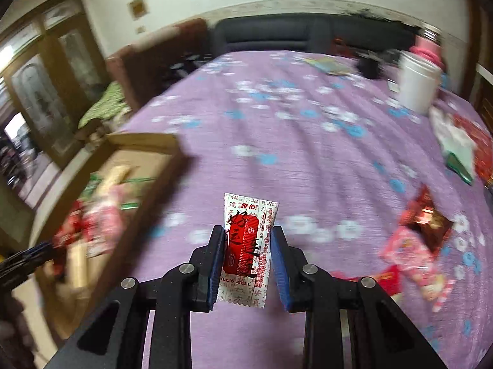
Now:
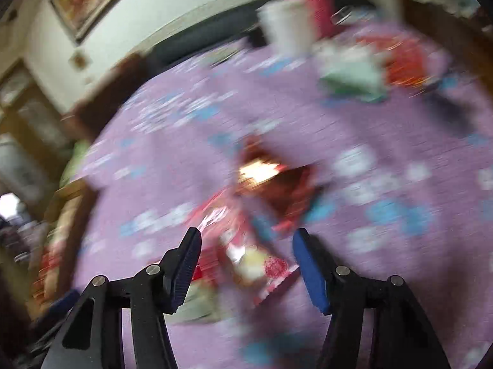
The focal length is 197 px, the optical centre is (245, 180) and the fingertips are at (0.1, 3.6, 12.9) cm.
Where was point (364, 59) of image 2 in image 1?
[468, 145]
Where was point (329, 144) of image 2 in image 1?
[452, 206]
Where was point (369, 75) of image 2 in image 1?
[469, 160]
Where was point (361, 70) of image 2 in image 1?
[466, 154]
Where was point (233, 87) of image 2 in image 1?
[370, 113]
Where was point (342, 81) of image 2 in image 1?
[458, 159]
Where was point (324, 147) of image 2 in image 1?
[453, 208]
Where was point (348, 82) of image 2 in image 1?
[461, 161]
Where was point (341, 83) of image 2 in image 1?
[457, 160]
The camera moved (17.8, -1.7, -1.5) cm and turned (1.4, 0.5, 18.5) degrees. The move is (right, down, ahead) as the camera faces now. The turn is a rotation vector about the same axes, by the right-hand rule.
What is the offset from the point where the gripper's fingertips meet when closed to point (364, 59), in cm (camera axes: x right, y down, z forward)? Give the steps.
Match in image 1: (468, 145)
Lens distortion: too large to triangulate
Depth by eye ≈ 17.0 cm
Right of the camera ≈ 14.3 cm
Down from the camera ≈ -14.6 cm
From the fingertips = (right, down, depth) - fingertips = (14.3, -14.6, 17.0) - (0.1, 3.6, 12.9) = (14.2, -18.2, 4.1) cm
Between the fingers? no
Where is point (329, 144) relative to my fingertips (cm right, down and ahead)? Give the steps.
Match in image 1: (452, 206)
Lens distortion: too large to triangulate
Depth by eye ≈ 15.3 cm
Right of the camera ≈ 7.1 cm
Down from the camera ≈ -3.0 cm
From the fingertips = (right, down, depth) - fingertips = (7.1, -3.0, 15.3) - (0.1, 3.6, 12.9) = (7.0, -6.6, 2.4) cm
Between the fingers? no
